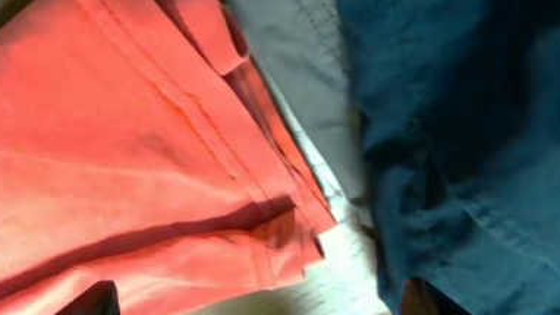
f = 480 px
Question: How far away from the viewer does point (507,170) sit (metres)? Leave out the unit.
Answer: 0.150

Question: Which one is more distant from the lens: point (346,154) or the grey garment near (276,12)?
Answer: point (346,154)

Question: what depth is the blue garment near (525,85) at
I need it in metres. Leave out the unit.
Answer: 0.144

